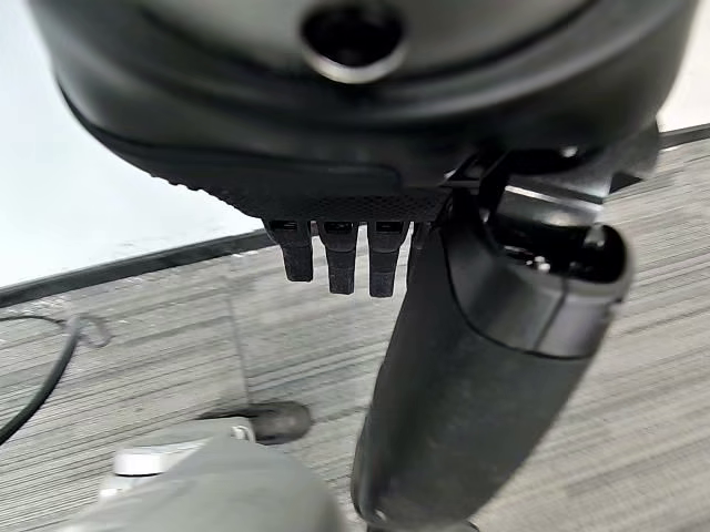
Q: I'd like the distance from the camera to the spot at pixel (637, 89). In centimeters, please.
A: 4
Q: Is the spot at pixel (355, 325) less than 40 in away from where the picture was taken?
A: Yes
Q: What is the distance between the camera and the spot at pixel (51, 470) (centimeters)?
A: 51
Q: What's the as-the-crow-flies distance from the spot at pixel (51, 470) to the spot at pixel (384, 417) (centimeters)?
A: 71
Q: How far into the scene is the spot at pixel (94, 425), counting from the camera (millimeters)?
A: 518
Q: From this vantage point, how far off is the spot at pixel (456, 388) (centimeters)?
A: 6
